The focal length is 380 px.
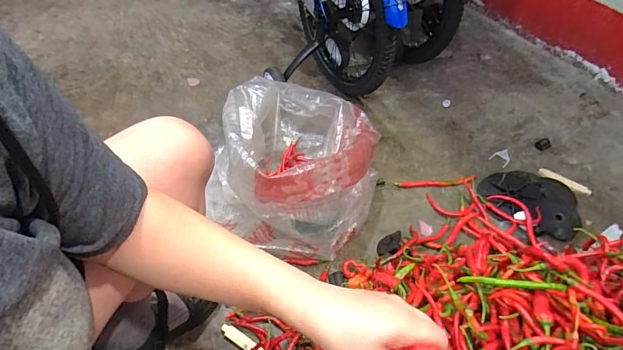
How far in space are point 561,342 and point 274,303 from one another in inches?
15.69

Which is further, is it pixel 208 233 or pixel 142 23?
pixel 142 23

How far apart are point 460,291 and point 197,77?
922 millimetres

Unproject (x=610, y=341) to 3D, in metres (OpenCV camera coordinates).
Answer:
(0.372, 0.208, 0.494)

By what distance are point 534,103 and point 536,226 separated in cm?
45.7

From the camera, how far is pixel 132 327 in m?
0.562

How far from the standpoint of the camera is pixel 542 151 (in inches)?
40.26

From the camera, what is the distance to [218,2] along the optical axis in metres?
1.402

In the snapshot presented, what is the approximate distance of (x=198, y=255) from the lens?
1.045 ft

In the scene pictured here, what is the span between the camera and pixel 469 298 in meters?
0.582

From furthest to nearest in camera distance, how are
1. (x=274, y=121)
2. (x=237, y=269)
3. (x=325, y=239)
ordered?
(x=274, y=121)
(x=325, y=239)
(x=237, y=269)

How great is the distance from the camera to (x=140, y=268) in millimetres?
324

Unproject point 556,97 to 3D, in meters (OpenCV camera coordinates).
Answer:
(0.726, -0.232, 1.158)

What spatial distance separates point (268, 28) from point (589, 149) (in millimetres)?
1031

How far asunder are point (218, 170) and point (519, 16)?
3.891 ft

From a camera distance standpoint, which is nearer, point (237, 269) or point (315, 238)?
point (237, 269)

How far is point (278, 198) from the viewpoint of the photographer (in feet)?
2.171

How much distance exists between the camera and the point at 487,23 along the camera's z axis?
140.6 cm

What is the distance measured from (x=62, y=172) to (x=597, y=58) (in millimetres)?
1467

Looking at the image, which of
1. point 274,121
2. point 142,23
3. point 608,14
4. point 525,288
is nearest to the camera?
point 525,288

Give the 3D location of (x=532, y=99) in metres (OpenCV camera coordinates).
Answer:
(0.651, -0.224, 1.143)

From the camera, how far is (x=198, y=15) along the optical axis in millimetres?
1324

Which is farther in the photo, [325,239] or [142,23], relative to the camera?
[142,23]
